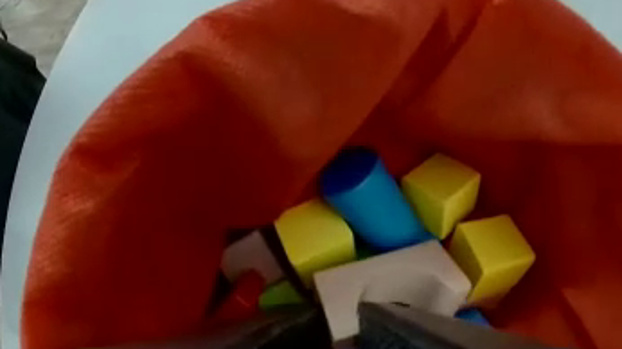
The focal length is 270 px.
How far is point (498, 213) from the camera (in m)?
0.130
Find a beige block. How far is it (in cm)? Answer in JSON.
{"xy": [394, 276], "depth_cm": 12.0}
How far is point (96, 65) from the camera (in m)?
0.230
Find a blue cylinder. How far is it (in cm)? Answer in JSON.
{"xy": [373, 195], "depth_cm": 11.4}
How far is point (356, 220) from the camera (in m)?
0.122
